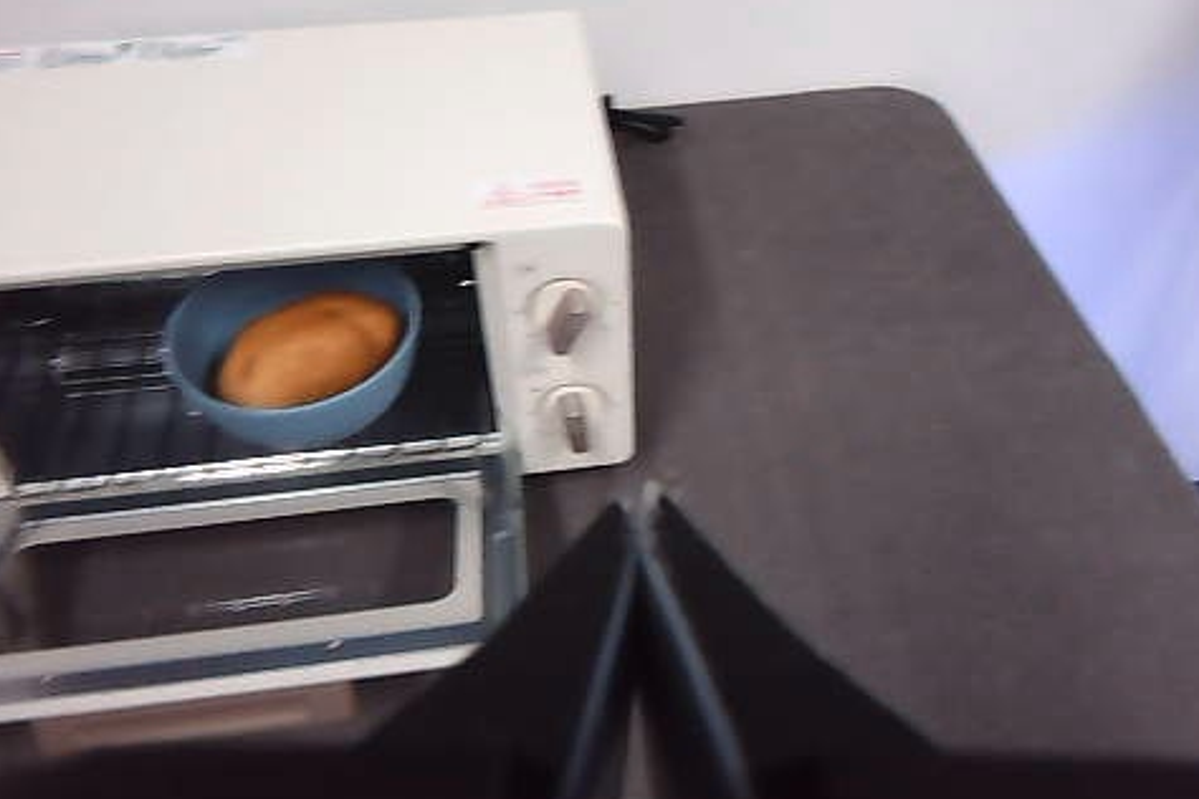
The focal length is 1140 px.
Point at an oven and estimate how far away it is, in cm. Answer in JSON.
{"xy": [251, 112], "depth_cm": 59.1}
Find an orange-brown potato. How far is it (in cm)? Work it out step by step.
Location: (304, 350)
Edge pixels: (213, 385), (398, 317)
Size in the image = √((398 - 213)² + (385 - 317)²) = 197 px
Physical size ≈ 10.0 cm
Depth = focal length × physical size / size in the image = 1140 × 10.0 / 197 = 57.9 cm
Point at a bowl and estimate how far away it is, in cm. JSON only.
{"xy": [380, 395], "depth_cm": 58.7}
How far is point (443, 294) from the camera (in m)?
0.648
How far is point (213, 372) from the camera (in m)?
0.589
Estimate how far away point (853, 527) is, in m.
0.653
